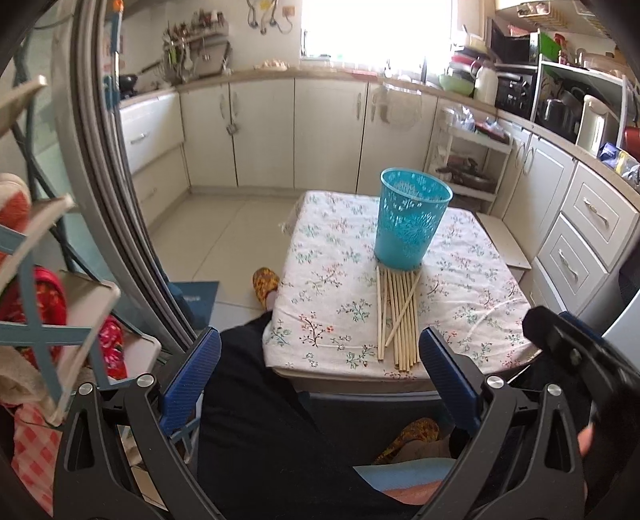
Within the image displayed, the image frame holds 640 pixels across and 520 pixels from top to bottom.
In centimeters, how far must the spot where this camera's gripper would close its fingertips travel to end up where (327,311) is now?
25.1

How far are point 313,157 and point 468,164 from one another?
84.9 cm

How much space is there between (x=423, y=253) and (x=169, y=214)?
1.46 m

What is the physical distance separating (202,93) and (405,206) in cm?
135.7

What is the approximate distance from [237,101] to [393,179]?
44.38 inches

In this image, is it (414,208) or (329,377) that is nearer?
(329,377)

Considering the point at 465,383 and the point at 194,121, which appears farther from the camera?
the point at 194,121

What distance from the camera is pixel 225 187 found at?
146.6cm

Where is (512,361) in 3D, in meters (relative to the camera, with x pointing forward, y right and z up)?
(0.294, 0.329, -0.172)

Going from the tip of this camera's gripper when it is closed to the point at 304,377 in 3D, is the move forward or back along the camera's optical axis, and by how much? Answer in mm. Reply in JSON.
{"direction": "forward", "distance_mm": 170}

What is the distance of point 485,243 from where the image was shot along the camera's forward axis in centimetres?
53.6

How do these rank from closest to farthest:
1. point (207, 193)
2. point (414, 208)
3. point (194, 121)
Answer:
point (414, 208) < point (194, 121) < point (207, 193)

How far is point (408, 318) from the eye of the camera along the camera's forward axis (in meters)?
0.37

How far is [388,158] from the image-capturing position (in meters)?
1.24

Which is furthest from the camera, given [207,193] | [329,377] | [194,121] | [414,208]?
[207,193]

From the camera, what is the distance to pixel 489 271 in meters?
0.46

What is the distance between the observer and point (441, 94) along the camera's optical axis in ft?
3.09

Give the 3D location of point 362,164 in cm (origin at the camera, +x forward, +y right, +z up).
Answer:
(128.4, 24.4, 53.3)

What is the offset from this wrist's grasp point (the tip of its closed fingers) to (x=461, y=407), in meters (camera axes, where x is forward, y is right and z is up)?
(-0.066, 0.051, -0.017)

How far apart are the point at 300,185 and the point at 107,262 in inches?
47.08

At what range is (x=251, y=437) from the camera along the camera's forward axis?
23.5 centimetres

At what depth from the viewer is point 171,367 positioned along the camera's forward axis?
2.88 inches

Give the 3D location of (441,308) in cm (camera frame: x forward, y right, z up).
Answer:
(38.9, 21.5, -8.4)

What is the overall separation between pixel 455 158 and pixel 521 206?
1.363ft

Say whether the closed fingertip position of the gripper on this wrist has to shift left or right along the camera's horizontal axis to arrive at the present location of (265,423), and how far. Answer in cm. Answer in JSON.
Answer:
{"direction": "left", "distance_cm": 6.6}

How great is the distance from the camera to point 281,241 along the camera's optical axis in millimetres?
1186

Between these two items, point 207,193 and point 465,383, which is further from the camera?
point 207,193
